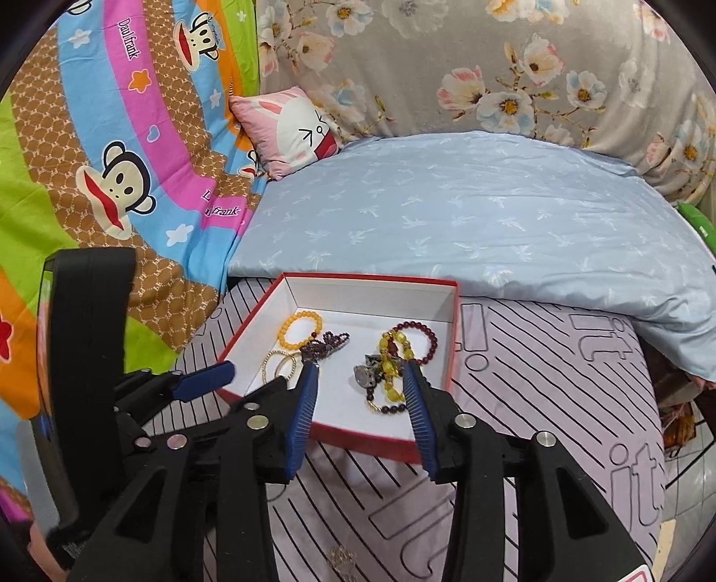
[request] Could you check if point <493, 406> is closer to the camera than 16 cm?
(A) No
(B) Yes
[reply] (A)
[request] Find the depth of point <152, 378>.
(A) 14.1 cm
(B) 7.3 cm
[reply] (A)
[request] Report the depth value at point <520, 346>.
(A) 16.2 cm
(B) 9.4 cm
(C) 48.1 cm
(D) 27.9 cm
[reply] (D)
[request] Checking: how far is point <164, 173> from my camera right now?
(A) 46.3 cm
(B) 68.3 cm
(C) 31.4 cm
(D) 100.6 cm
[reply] (A)
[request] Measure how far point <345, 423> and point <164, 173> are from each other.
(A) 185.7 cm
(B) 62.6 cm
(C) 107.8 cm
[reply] (B)
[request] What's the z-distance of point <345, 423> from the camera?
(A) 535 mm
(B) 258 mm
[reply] (B)
